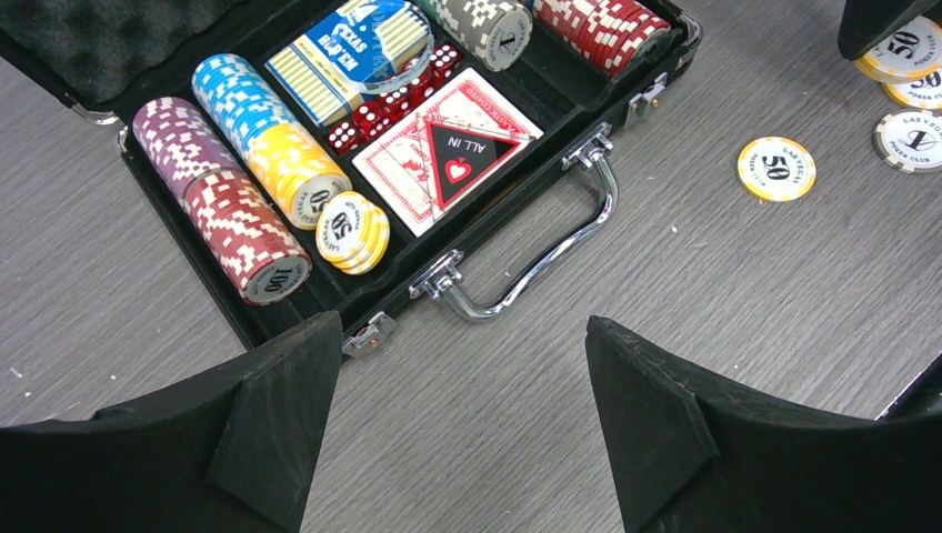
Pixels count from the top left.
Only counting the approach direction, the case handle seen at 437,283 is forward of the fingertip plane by 2.6 in.
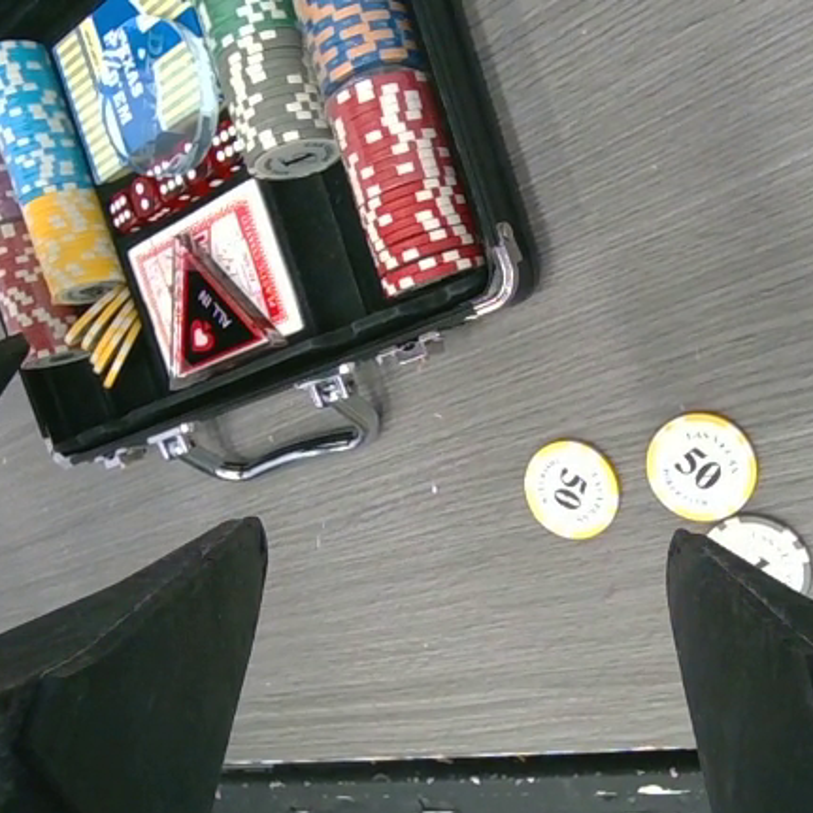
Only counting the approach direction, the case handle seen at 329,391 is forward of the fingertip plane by 6.0 in.
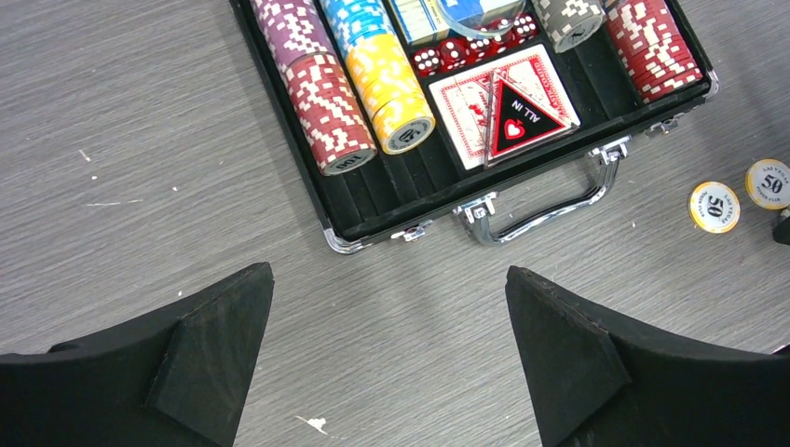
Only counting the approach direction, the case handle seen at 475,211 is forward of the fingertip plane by 3.6 in.
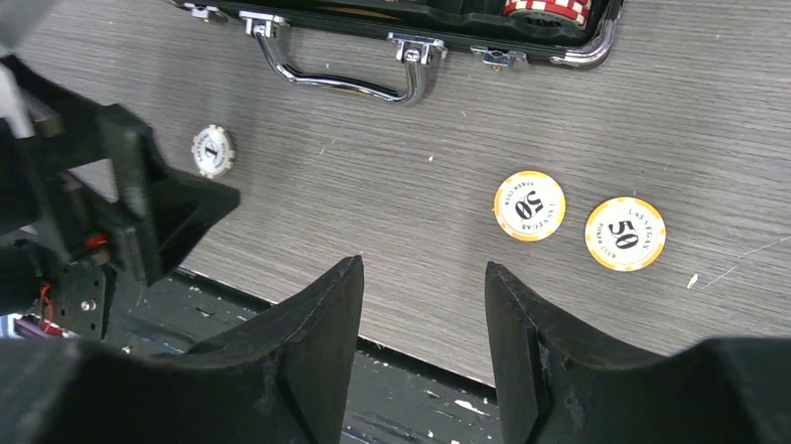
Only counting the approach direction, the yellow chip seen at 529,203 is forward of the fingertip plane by 3.3 in.
